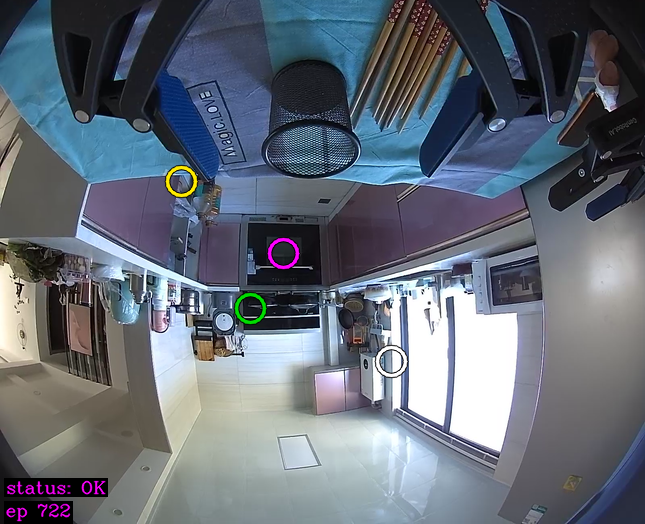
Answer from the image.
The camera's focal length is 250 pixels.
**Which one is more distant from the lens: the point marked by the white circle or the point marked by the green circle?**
The point marked by the green circle is further.

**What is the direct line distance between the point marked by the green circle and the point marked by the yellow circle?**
Estimated: 1.56 metres.

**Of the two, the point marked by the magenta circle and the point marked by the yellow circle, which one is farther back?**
Farther: the point marked by the magenta circle

